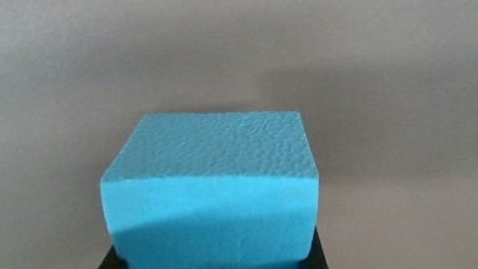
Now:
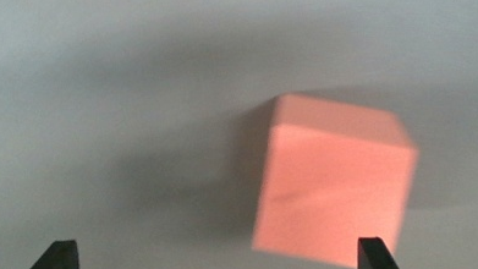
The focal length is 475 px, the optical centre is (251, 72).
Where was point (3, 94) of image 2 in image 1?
out of view
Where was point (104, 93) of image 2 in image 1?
out of view
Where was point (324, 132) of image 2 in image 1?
out of view
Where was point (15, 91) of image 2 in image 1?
out of view
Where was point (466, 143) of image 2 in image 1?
out of view
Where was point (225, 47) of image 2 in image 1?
out of view
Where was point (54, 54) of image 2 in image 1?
out of view
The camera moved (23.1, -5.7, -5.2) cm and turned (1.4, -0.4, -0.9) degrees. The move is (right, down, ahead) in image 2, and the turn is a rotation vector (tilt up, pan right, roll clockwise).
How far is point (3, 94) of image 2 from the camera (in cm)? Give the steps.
Same point in image 1: out of view, so can't triangulate
Depth ≈ 27.5 cm
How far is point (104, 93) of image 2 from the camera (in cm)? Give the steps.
Same point in image 1: out of view, so can't triangulate
Depth ≈ 26.9 cm
